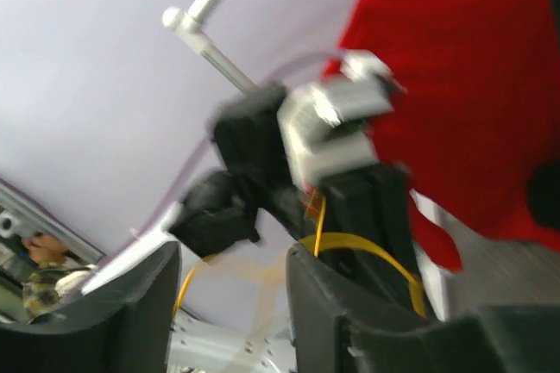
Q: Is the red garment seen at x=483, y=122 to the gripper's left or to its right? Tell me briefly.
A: Right for the red garment seen at x=483, y=122.
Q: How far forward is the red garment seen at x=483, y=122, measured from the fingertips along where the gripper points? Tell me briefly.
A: 27.3 cm.
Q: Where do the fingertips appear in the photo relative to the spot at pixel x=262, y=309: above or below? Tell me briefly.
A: In the photo, the fingertips are above the spot at pixel x=262, y=309.
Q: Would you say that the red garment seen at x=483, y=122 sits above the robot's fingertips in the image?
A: Yes.
